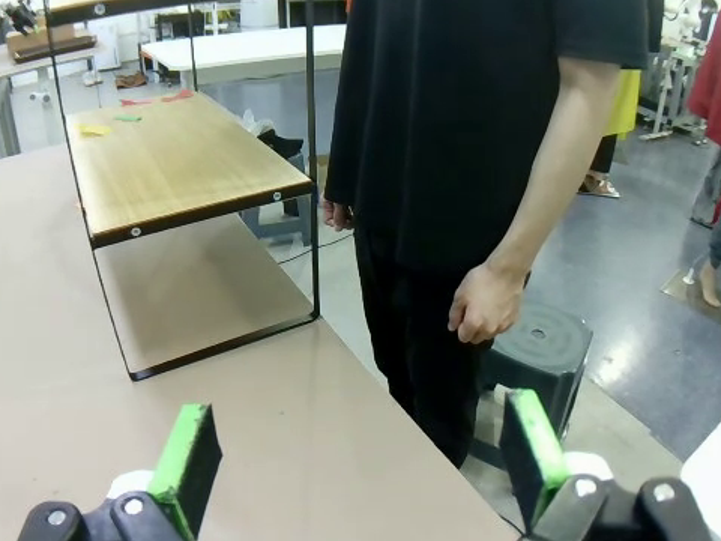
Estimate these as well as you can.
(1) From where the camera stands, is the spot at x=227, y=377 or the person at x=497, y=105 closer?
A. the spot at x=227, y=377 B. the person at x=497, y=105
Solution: A. the spot at x=227, y=377
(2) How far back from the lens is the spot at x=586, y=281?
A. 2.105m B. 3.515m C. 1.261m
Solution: A. 2.105m
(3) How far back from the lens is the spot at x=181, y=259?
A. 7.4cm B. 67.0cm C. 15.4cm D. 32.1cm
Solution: B. 67.0cm
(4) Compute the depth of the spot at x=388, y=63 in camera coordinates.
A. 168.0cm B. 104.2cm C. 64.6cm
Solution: C. 64.6cm
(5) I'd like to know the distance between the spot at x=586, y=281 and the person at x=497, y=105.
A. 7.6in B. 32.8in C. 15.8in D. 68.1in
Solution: D. 68.1in
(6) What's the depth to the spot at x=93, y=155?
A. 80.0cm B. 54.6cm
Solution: B. 54.6cm
